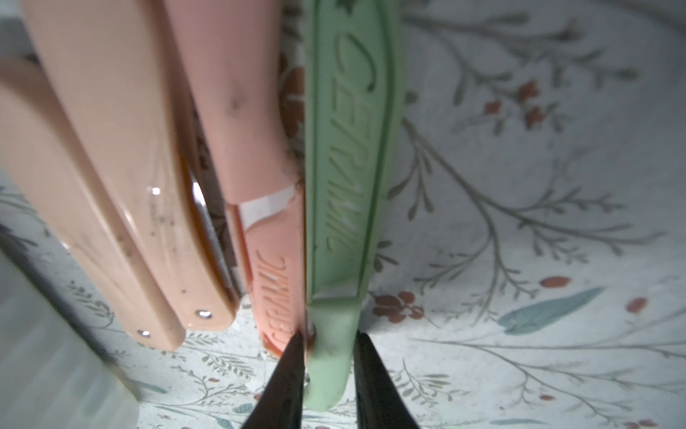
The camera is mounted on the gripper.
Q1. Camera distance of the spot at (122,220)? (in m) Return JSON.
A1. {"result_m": 0.062}

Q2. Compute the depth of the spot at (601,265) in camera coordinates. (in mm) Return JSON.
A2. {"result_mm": 71}

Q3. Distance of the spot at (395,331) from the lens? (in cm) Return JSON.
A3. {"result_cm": 9.8}

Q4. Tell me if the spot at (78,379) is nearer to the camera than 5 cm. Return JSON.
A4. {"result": false}

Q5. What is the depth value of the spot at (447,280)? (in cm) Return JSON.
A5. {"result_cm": 7.9}

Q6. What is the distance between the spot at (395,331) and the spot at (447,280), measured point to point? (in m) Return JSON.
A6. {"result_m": 0.033}

